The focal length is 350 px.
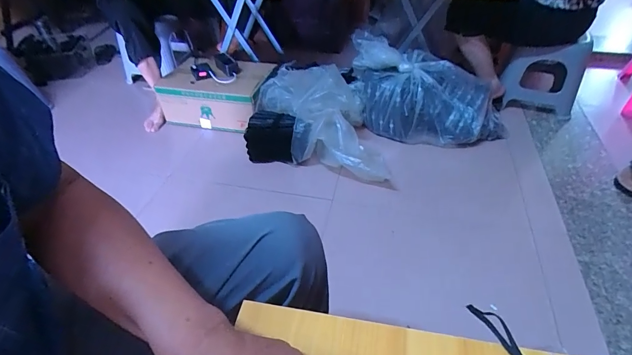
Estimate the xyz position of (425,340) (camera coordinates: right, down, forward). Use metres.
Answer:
(0.103, 0.153, 0.332)

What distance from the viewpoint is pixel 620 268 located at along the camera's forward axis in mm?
948

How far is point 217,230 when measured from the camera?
0.437 metres

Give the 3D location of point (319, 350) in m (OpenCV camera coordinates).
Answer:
(0.003, 0.162, 0.331)

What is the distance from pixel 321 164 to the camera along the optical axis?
124.7 centimetres

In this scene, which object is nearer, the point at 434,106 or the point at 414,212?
the point at 414,212

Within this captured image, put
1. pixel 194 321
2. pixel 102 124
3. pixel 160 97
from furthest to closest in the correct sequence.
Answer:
pixel 102 124, pixel 160 97, pixel 194 321

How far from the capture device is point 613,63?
1.877 m

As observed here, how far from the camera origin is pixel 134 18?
1.231 meters

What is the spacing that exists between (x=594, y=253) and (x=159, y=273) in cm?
115.7

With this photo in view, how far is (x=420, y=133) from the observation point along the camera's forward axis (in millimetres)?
1343

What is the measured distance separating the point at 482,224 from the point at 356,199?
399 mm

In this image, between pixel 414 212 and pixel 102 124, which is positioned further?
pixel 102 124

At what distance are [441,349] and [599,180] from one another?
1.226 m

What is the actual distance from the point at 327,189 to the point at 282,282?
0.813 metres

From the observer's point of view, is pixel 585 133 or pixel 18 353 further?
pixel 585 133

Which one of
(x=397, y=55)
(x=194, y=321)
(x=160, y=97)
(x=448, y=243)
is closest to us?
(x=194, y=321)

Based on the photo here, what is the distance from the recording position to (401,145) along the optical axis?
55.08 inches

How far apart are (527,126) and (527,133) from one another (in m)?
0.031

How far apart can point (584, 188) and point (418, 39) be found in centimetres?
83.2

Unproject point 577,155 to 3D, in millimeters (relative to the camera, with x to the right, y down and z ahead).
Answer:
(953, -81, 1288)

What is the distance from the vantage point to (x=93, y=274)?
11.53 inches

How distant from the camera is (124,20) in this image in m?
1.250
